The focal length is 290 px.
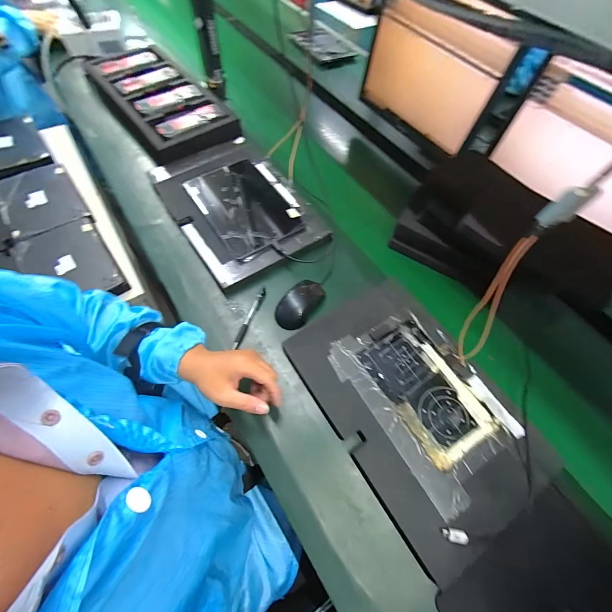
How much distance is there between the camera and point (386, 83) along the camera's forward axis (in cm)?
76.9

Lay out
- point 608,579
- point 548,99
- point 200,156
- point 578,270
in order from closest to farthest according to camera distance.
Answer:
1. point 608,579
2. point 548,99
3. point 578,270
4. point 200,156

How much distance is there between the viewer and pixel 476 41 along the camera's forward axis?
0.574m

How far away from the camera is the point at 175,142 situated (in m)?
0.687

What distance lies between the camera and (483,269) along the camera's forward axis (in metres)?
0.578

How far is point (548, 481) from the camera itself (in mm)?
419

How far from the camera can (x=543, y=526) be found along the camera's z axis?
0.392 metres

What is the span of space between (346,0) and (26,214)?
1502 mm

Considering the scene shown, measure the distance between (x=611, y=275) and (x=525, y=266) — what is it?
0.426ft

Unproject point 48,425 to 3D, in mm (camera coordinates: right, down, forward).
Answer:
(-183, 85, 206)

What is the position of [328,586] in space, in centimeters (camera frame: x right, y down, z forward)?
(2.9, 36.7, 37.9)

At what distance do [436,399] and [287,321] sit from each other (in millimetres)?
283

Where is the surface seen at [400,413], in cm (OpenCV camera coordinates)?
(14.8, 16.8, 45.3)

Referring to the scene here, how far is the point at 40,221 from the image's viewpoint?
27.76 inches

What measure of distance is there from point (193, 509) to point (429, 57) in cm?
92.7

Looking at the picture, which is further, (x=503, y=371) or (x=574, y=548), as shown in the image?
(x=503, y=371)

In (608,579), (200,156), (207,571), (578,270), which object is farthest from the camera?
(200,156)

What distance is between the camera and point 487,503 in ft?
1.304

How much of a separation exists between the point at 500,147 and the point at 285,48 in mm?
917

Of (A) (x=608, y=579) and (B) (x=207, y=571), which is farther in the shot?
(A) (x=608, y=579)

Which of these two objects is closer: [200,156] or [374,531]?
[374,531]

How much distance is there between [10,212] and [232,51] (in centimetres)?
93.4

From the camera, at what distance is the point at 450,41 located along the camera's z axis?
0.606 m
